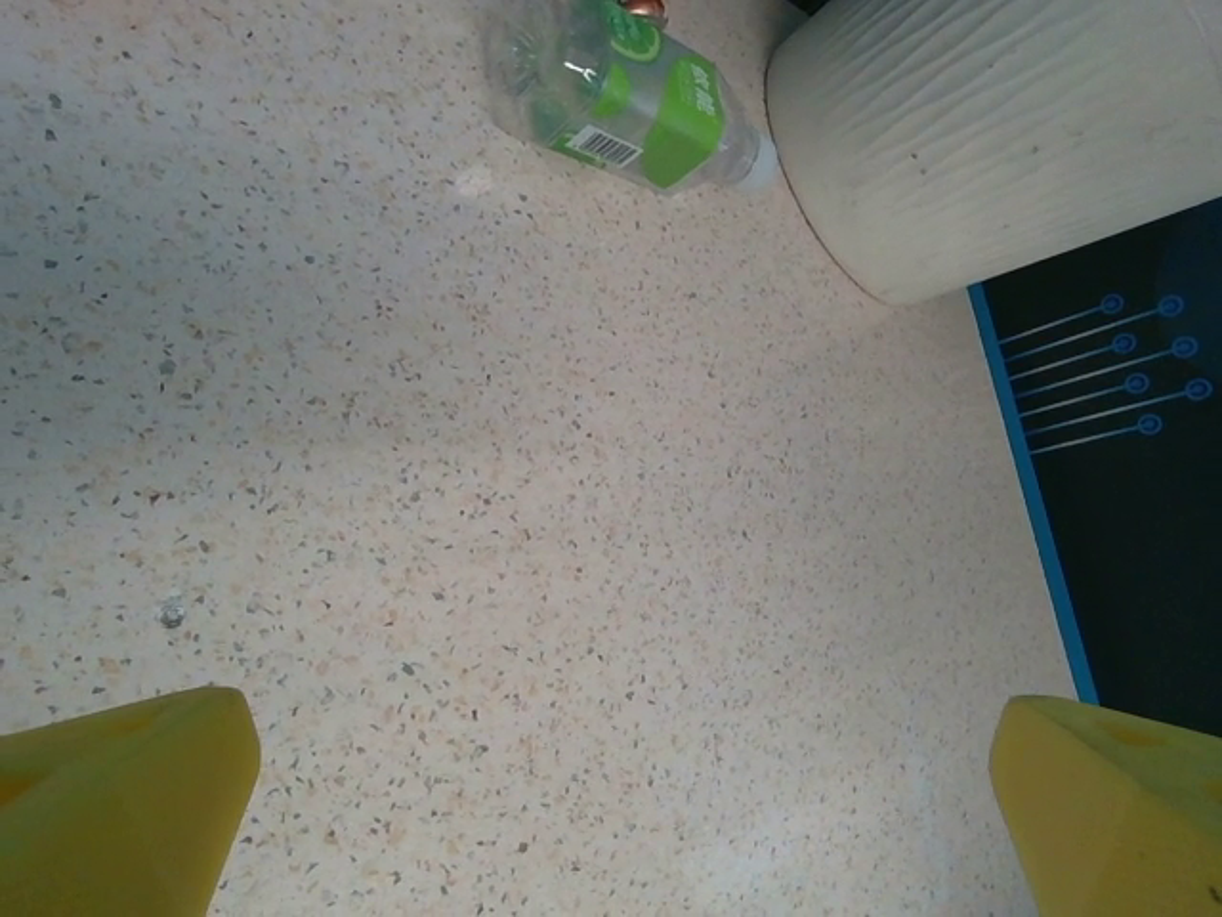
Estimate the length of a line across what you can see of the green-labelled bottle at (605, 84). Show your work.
Actual size ≈ 14.5 cm
Edge pixels: (482, 38), (759, 142)
Size in the image = √((759 - 482)² + (142 - 38)²) = 296 px
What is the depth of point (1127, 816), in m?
0.070
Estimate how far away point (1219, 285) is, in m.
0.590
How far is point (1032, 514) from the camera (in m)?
0.645
